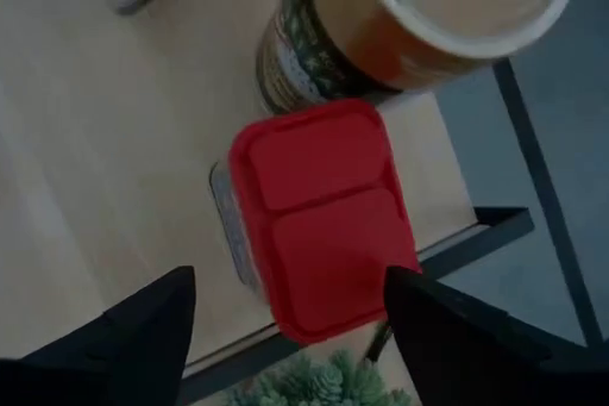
Query: Sideways, where's the red tin located at (322, 220) compared to the fingertips?
Result: Right 8 millimetres.
Query: How big a vertical shift, in the gripper frame, aims the gripper at the red tin located at (322, 220)?
Result: Up 17 millimetres.
